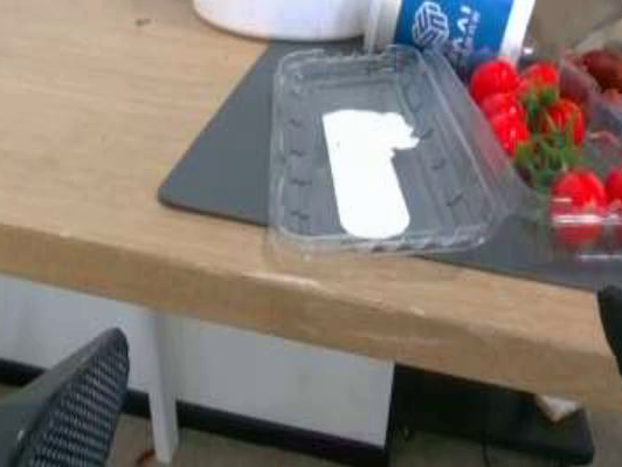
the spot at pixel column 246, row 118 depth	36 cm
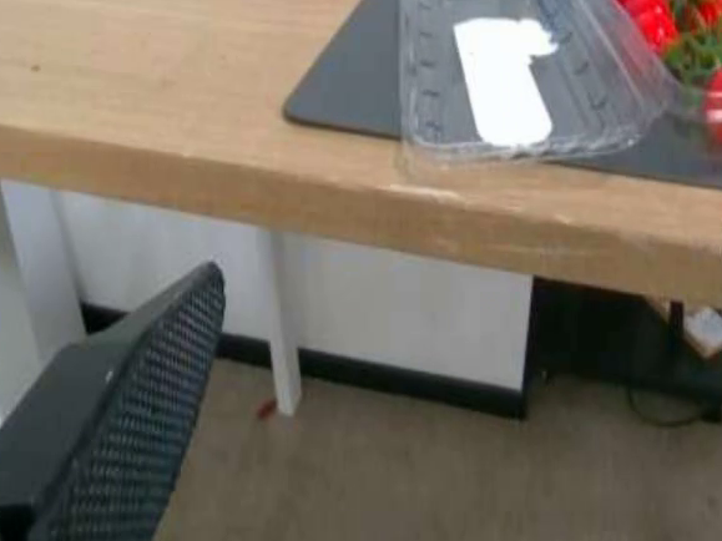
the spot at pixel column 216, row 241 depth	116 cm
